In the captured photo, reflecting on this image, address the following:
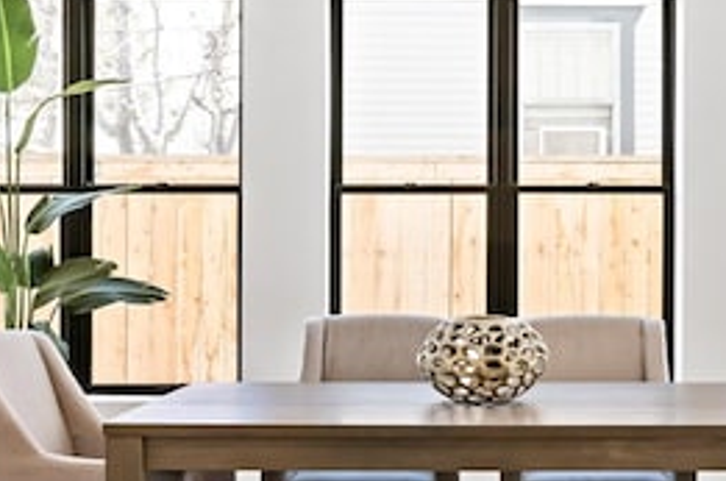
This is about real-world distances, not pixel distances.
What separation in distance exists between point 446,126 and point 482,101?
0.17 m

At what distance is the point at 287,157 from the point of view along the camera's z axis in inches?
207

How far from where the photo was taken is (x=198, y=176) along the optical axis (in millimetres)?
5461

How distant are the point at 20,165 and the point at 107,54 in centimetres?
54

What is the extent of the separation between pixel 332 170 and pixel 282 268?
0.44 m

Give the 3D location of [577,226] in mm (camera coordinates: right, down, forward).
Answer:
(835, -54, 5337)

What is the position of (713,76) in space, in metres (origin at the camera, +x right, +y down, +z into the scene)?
(1.33, -0.62, 5.15)

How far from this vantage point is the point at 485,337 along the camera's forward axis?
10.7ft

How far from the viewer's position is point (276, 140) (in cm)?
526

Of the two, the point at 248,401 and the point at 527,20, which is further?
the point at 527,20

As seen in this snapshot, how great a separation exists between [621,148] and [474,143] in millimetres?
580

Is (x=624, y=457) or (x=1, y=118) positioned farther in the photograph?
(x=1, y=118)

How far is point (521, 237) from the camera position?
5.35 metres

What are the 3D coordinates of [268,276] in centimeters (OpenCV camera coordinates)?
(-35, 14, 526)

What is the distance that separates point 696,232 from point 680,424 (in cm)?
236

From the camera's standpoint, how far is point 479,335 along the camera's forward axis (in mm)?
3285

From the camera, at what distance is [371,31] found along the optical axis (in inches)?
214

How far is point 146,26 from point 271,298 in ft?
3.90

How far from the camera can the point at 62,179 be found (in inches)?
215

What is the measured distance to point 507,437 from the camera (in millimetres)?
2900
